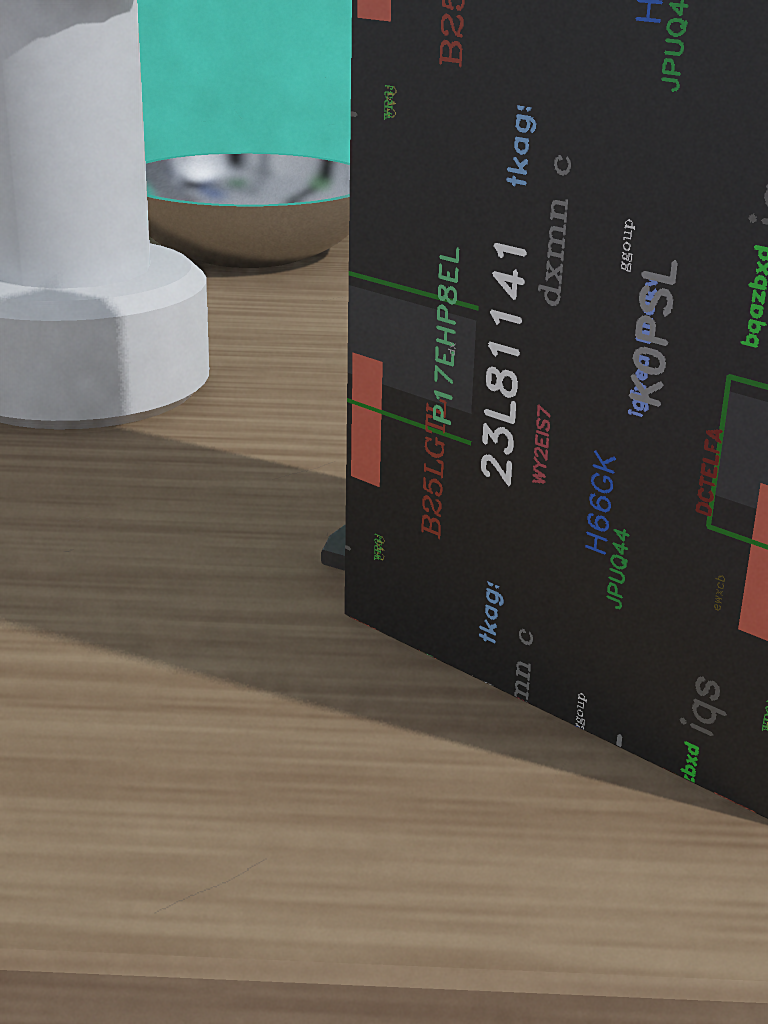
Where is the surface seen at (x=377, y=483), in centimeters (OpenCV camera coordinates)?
(-0.1, -0.5, 25.5)

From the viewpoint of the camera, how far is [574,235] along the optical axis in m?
0.208

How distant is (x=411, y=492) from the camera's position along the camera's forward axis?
9.82 inches

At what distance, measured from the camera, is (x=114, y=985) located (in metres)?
0.187

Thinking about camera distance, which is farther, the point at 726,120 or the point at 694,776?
the point at 694,776

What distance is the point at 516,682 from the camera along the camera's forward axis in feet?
0.806

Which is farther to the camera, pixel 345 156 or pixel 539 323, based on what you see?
pixel 345 156

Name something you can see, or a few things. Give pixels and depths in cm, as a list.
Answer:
- bowl (249,224): 47.7 cm

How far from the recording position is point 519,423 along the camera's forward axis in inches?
8.93

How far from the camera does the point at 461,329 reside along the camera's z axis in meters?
0.229

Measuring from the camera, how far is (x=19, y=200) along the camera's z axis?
34.8 cm

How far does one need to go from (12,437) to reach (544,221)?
19.0 cm

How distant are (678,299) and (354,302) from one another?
2.62 inches

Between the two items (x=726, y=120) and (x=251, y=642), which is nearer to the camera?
(x=726, y=120)

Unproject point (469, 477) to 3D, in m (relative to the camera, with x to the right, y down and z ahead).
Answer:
(0.015, -0.006, 0.238)

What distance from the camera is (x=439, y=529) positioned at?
247 millimetres

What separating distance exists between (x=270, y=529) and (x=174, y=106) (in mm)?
726

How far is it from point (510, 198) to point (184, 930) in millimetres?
120
